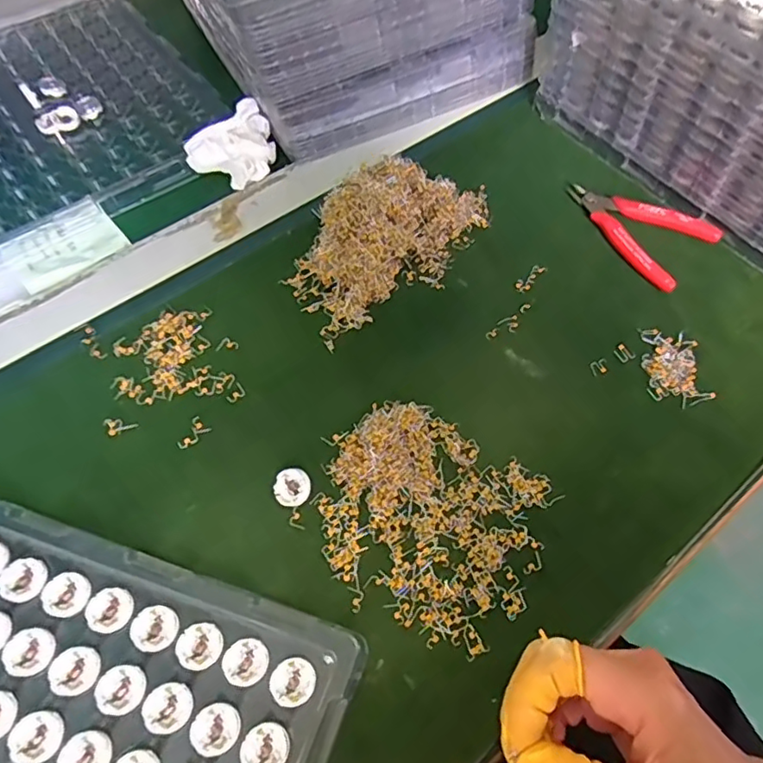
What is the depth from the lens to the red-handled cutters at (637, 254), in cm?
47.7
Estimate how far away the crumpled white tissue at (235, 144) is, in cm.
50.0
